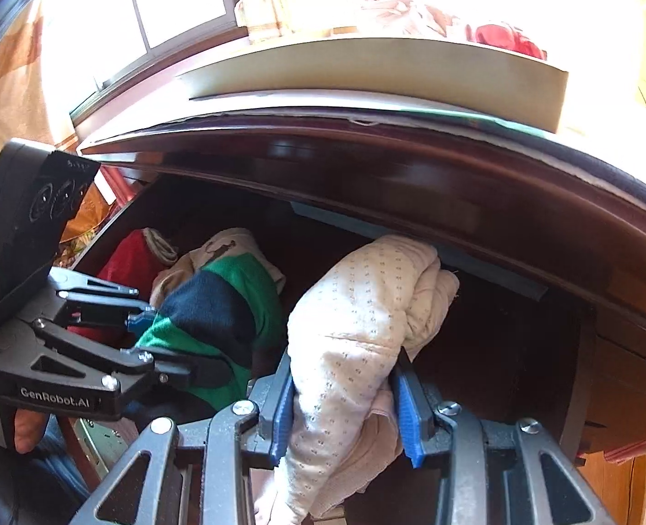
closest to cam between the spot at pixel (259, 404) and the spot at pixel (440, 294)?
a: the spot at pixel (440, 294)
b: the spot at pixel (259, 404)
b: the spot at pixel (259, 404)
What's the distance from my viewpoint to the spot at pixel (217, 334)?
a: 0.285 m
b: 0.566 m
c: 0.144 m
c: 0.144 m
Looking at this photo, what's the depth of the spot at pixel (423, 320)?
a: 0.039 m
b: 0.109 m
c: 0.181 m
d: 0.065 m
b: 0.109 m
